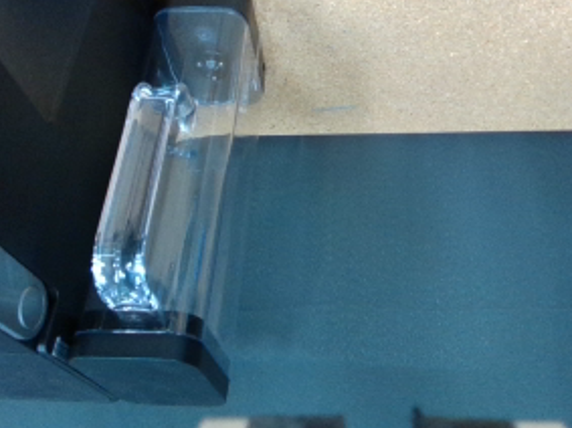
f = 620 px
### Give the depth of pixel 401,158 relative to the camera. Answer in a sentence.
Seen from the camera, pixel 401,158 lies at a depth of 25.3 inches.

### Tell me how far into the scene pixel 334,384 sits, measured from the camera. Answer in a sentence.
From the look of it, pixel 334,384 is 21.3 inches from the camera.

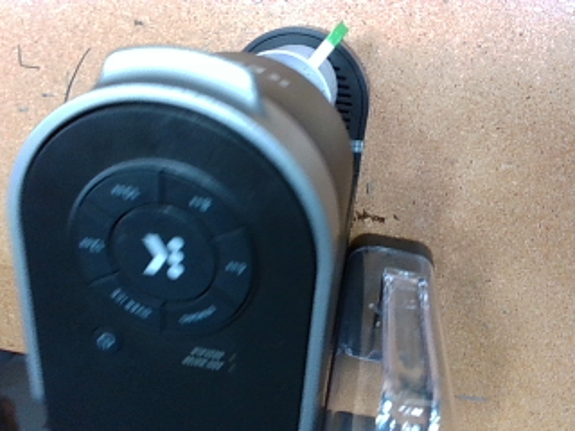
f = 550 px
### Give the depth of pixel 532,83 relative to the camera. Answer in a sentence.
Seen from the camera, pixel 532,83 lies at a depth of 17.3 inches.

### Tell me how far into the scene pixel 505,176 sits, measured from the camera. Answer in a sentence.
From the look of it, pixel 505,176 is 18.5 inches from the camera.

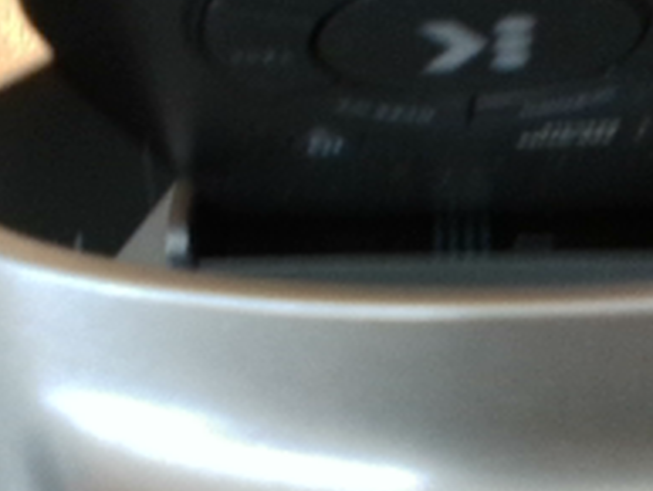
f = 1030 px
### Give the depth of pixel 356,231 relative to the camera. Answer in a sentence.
Seen from the camera, pixel 356,231 lies at a depth of 8.2 inches.

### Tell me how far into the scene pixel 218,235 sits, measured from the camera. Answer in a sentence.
From the look of it, pixel 218,235 is 8.3 inches from the camera.

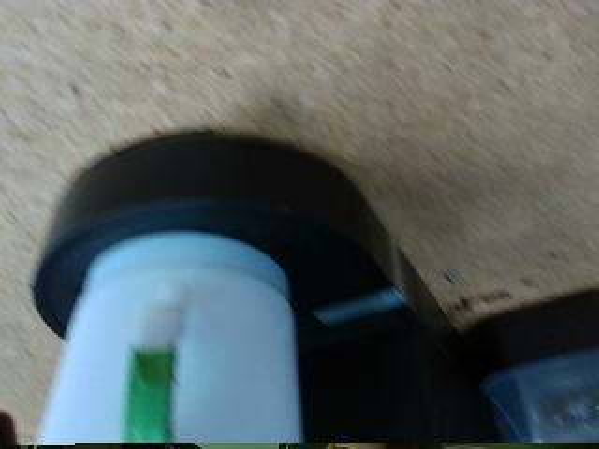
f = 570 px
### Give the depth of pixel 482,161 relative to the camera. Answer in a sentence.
Seen from the camera, pixel 482,161 lies at a depth of 7.6 inches.

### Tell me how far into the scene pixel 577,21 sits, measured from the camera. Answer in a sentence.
From the look of it, pixel 577,21 is 6.0 inches from the camera.

